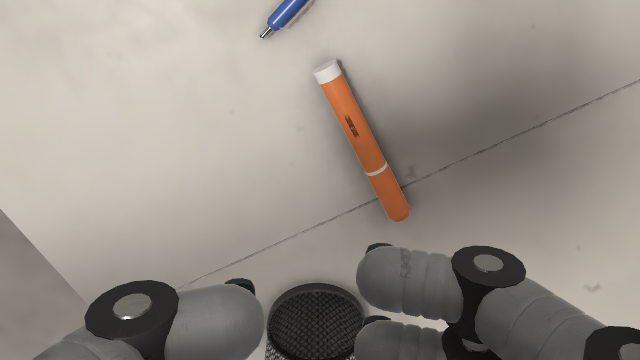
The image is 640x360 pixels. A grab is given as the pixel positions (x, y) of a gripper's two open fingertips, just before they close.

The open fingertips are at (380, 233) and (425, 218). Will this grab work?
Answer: No

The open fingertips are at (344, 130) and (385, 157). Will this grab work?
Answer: No

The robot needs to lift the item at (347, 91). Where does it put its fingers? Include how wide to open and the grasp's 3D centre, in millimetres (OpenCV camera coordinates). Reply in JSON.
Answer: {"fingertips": [[339, 155], [390, 131]], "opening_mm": 39, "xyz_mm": [31, -25, 342]}

